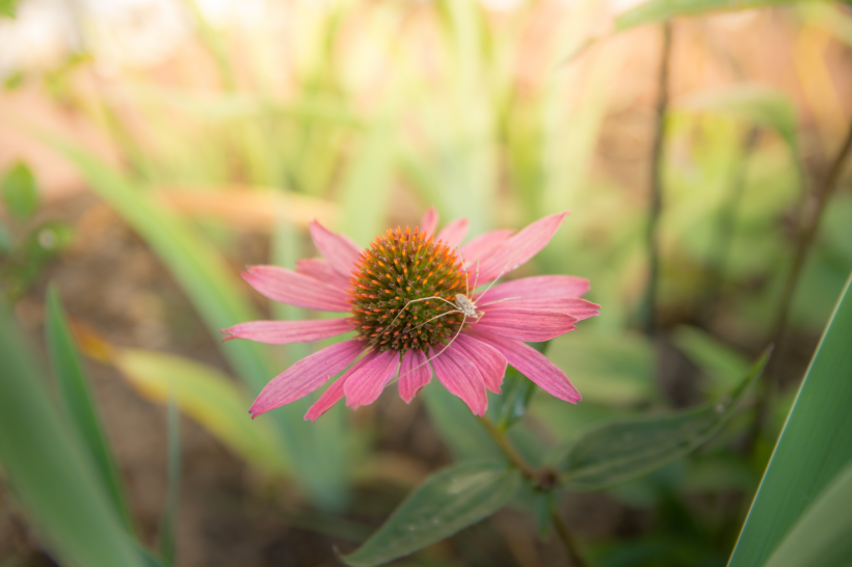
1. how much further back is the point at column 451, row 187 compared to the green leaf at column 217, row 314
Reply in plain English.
2.2 in, approximately.
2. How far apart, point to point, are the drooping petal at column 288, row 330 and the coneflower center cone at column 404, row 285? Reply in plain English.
I'd say 1.2 in.
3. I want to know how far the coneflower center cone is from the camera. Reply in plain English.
The depth is 5.7 in.
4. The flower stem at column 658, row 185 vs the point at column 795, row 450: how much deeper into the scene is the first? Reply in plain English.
3.8 in farther.
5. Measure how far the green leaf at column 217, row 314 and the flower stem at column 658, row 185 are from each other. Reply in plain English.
That's roughly 7.3 in.
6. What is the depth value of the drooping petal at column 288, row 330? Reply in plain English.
Close to 5.3 in.
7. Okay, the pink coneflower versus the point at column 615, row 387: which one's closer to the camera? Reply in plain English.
The pink coneflower is in front.
